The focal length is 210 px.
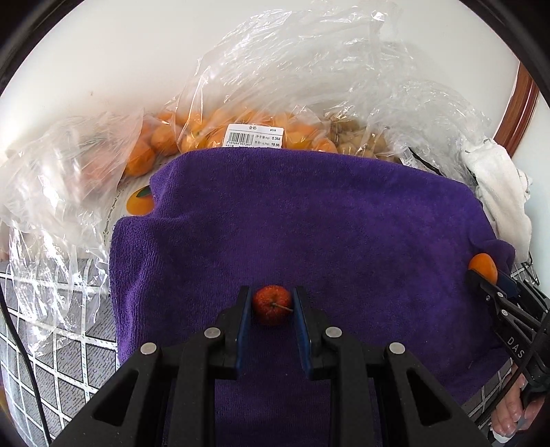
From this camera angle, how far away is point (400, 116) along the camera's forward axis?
0.658 ft

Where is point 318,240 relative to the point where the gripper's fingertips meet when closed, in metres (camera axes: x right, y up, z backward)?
(0.034, 0.033, -0.022)

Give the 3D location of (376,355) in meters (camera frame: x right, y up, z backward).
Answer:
(0.040, -0.045, -0.065)

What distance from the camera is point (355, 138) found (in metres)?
0.199

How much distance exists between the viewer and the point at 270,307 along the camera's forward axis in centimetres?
10.9

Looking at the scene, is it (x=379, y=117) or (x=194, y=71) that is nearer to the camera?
(x=194, y=71)

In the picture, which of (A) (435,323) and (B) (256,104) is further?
(B) (256,104)

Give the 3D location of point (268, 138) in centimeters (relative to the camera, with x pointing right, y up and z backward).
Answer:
(-0.3, 9.3, -18.1)

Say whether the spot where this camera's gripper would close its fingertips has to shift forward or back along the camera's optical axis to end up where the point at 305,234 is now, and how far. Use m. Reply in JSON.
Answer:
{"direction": "forward", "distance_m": 0.024}

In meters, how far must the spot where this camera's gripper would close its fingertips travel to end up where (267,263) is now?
0.020

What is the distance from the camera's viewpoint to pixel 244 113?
0.623 ft

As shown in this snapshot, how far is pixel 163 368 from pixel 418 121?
351 mm

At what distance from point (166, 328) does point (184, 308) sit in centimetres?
1.8

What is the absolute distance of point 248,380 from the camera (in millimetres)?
98

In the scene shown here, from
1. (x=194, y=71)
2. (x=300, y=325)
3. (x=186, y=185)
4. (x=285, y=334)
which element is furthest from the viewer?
(x=194, y=71)

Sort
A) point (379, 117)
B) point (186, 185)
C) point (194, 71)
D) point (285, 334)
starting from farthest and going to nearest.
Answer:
point (379, 117) > point (194, 71) > point (186, 185) > point (285, 334)

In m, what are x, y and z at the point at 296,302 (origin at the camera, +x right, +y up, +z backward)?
(0.013, -0.032, -0.103)

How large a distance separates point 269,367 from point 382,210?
0.161 m

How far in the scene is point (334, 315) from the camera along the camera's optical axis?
0.404ft

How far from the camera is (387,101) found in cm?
19.6

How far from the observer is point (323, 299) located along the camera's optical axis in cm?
12.9

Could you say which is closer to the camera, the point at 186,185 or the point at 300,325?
the point at 300,325

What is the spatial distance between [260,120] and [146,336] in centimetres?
20.5

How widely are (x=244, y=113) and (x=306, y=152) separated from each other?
87 millimetres

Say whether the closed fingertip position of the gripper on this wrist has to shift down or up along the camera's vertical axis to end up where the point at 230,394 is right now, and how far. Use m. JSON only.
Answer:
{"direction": "down", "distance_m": 0.051}

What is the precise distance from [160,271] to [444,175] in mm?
308

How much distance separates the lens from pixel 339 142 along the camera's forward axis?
8.22 inches
